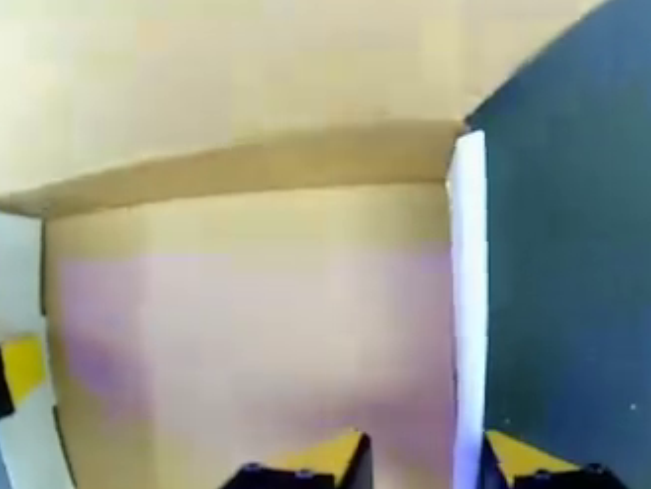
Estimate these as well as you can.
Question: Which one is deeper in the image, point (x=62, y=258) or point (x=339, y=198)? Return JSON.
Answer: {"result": "point (x=62, y=258)"}

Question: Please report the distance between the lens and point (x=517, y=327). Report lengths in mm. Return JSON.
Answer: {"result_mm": 119}

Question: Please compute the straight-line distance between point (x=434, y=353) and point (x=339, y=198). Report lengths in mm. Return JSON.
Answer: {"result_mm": 55}

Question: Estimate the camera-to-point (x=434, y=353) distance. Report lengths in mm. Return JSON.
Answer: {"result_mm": 120}

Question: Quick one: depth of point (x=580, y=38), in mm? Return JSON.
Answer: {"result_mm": 119}

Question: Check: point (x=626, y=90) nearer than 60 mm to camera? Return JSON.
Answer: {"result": false}

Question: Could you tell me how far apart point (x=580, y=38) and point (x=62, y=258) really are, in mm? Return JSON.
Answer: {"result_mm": 238}

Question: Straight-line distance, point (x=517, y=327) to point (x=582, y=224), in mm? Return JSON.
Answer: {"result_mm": 41}

